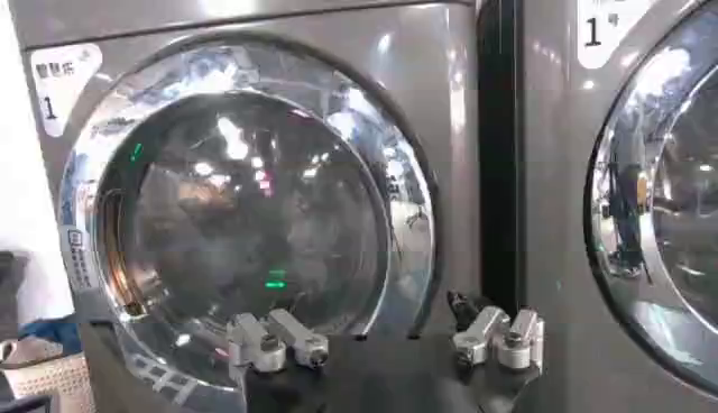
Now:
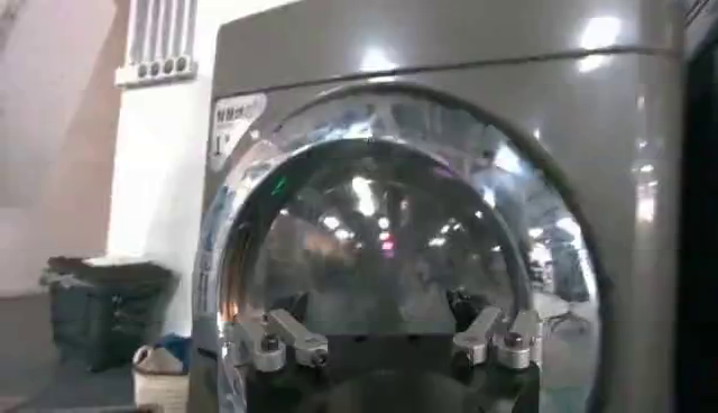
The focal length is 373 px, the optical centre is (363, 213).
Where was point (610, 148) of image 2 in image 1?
[430, 83]
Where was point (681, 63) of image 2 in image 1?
[472, 10]
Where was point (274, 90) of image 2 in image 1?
[107, 39]
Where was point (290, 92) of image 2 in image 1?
[127, 42]
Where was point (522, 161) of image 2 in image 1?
[365, 100]
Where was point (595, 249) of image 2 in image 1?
[425, 163]
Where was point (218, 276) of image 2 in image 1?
[94, 249]
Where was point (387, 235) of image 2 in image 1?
[262, 173]
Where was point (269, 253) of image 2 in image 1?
[144, 210]
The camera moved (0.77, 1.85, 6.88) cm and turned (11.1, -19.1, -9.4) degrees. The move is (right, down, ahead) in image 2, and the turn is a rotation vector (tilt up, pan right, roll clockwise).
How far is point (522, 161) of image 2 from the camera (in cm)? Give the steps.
In image 1: (365, 100)
Lens distortion: small
Without the rotation = (365, 100) rotated by (-11.1, 19.1, 9.4) degrees = (505, 183)
Shift in y = 183 - 161 = 22 px
Pixels from centre = 183 - 213 = -30 px
Depth = (focal length * move down - pixels from centre * move ahead) / shift = (373 * 1.85 - (-30) * 6.88) / 22 = (690.05 - (-206.4)) / 22 = 896.45 / 22 = 40.7 cm
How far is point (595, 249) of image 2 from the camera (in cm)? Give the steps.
In image 1: (425, 163)
Lens distortion: small
Without the rotation = (425, 163) rotated by (-11.1, 19.1, 9.4) degrees = (567, 258)
Shift in x = 567 - 595 = -28 px
Pixels from centre = 567 - 363 = 204 px
Depth = (focal length * move right - pixels from centre * move ahead) / shift = (373 * 0.77 - 204 * 6.88) / (-28) = (287.21 - 1403.52) / (-28) = -1116.31 / (-28) = 39.9 cm
